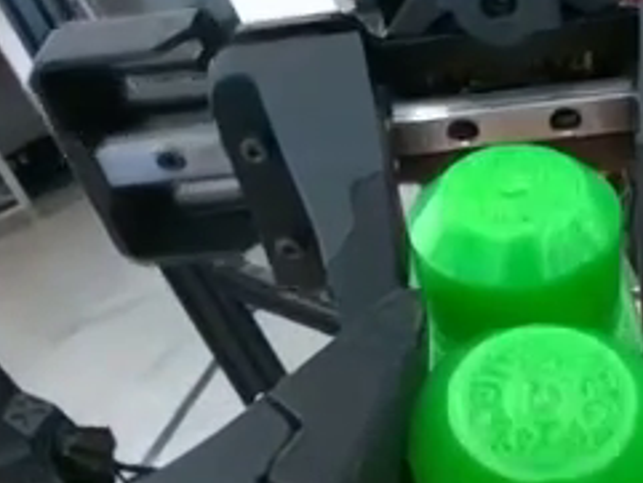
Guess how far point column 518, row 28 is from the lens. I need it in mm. 157 mm
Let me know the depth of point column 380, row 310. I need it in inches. 3.8 in
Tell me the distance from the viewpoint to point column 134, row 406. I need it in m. 3.413 m
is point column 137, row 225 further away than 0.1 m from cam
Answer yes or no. yes
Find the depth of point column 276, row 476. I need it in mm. 63 mm
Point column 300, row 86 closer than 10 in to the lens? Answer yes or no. yes
